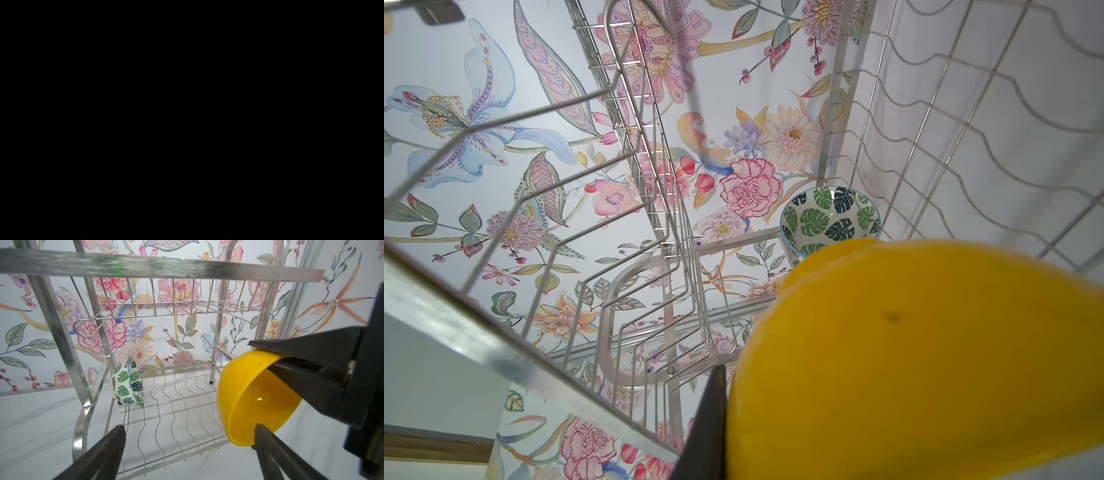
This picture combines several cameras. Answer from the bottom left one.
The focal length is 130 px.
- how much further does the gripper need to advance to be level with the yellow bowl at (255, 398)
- Estimated 7.0 cm.
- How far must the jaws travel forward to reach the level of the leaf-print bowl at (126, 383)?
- Roughly 16.8 cm ahead of the tips.
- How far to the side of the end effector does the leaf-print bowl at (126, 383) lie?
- I'd say 12.9 cm to the left.
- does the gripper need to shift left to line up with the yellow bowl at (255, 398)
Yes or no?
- No
